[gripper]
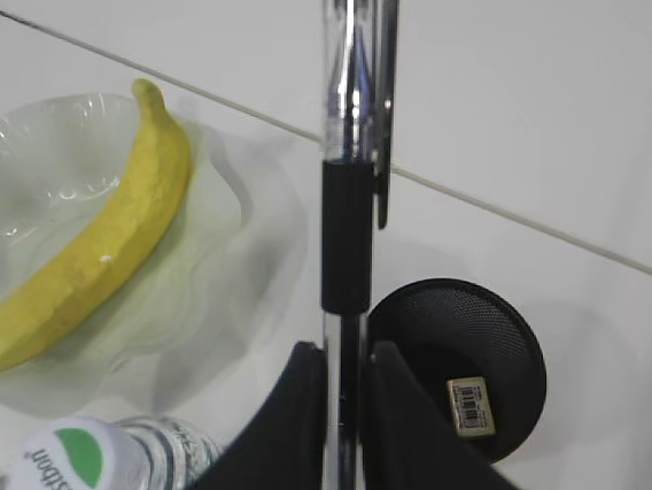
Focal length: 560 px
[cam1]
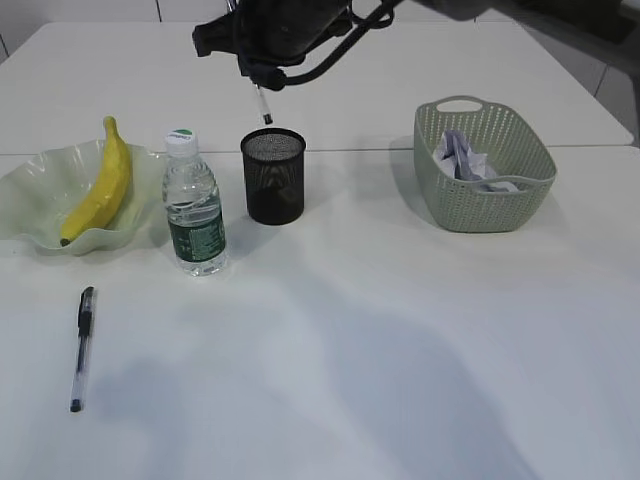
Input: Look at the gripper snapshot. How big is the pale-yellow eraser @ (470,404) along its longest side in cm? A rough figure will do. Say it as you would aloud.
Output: Three centimetres.
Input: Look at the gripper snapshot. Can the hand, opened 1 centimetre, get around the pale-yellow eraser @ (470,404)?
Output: No.
